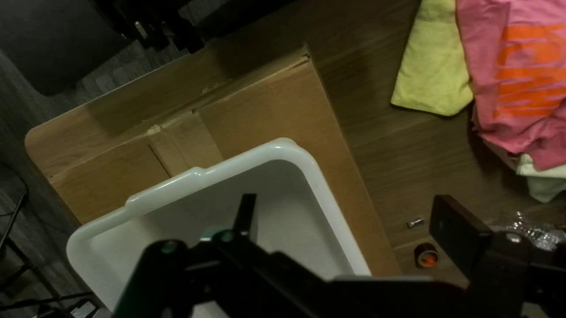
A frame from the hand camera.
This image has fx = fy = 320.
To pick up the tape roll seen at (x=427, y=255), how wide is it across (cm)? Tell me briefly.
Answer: Best guess: 5.2 centimeters.
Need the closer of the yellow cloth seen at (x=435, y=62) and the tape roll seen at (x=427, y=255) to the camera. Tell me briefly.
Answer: The yellow cloth is the nearer one.
